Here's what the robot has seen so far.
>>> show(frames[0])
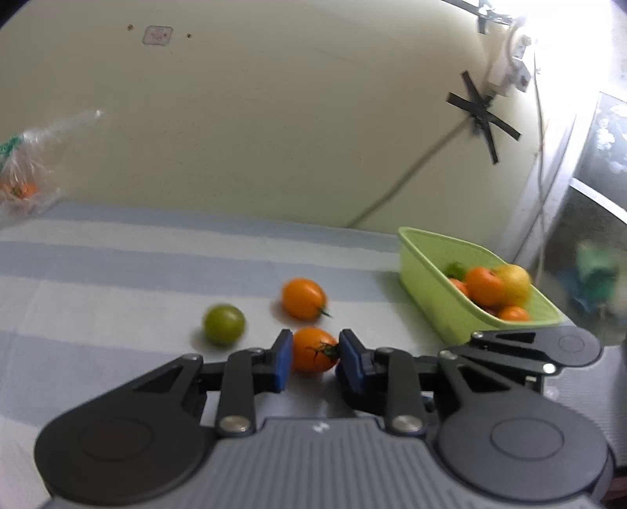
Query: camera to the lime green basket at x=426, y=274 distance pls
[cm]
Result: 25
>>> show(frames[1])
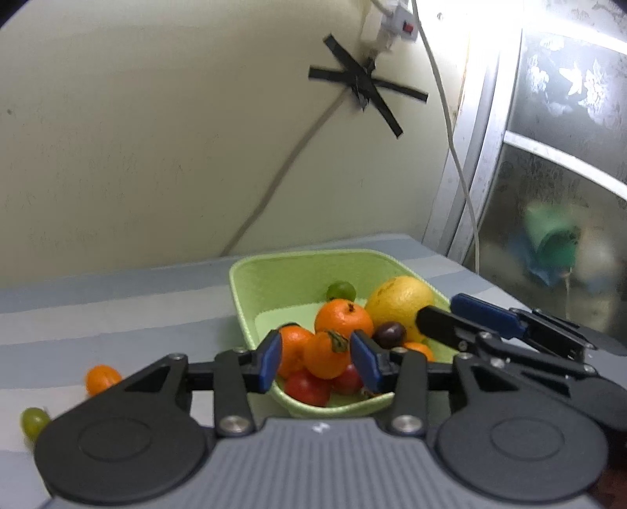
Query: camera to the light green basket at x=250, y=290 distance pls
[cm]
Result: 25
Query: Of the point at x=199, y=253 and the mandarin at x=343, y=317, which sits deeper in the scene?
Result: point at x=199, y=253
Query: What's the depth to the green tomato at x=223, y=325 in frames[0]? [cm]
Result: 16
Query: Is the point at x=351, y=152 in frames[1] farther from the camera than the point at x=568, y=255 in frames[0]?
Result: no
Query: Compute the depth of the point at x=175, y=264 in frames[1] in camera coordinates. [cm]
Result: 35
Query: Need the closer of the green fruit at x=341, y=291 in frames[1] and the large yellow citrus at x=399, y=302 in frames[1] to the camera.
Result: large yellow citrus
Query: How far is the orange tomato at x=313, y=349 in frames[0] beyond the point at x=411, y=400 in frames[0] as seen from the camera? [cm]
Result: 8
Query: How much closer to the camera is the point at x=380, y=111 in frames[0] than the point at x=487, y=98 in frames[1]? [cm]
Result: 8
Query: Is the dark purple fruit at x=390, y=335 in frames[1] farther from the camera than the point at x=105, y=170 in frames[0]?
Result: no
